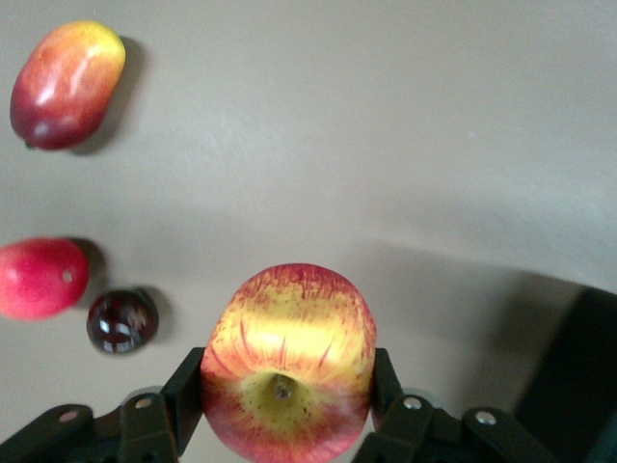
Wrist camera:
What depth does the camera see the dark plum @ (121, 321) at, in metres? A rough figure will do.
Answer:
0.32
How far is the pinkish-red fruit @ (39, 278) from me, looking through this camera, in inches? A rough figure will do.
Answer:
12
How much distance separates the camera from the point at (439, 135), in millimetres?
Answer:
318
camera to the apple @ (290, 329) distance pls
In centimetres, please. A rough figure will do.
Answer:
12
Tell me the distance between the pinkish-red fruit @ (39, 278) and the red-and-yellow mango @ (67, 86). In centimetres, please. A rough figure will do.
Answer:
16
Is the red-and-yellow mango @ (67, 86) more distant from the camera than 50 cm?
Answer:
nope
